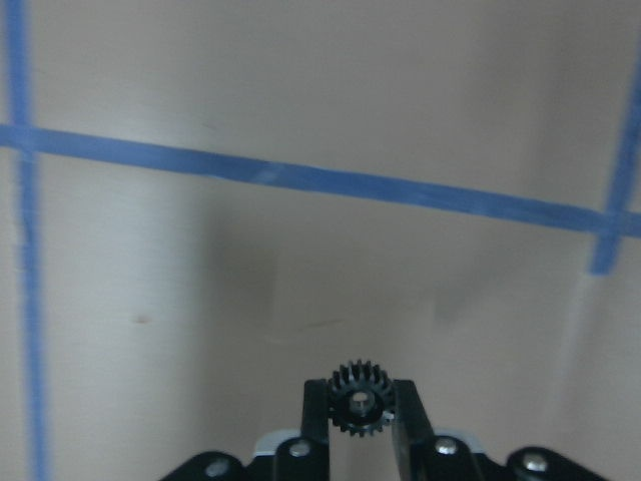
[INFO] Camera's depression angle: 77°
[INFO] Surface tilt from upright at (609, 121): 90°
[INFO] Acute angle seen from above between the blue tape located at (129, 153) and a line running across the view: 8°
